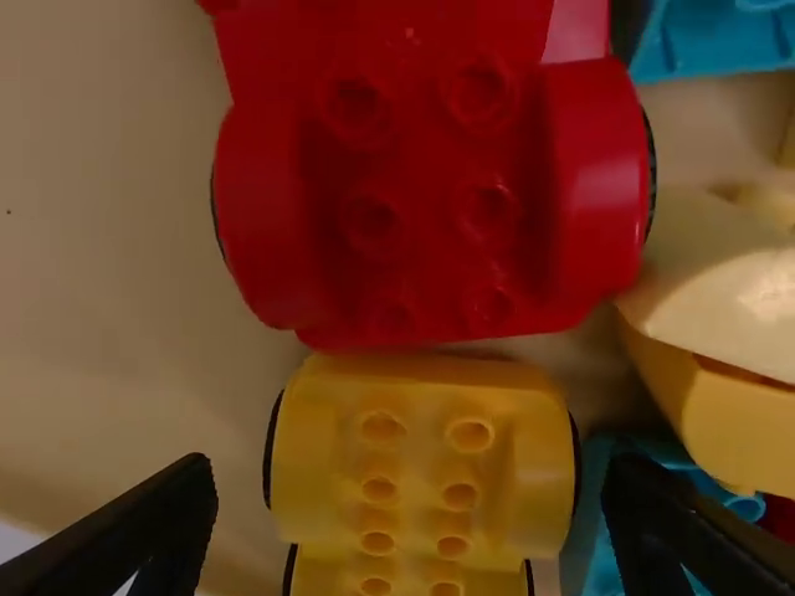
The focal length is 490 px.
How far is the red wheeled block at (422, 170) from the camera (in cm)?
6.2
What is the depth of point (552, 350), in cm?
10.8
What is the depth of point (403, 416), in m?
0.087
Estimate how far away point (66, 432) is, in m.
0.126
